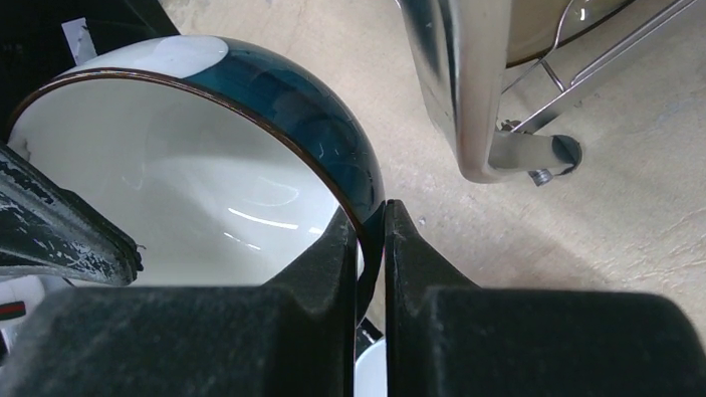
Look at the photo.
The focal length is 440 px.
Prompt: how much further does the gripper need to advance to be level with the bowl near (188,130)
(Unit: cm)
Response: About 2.4 cm along the axis.

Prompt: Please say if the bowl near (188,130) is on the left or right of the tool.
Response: Going by the photo, left.

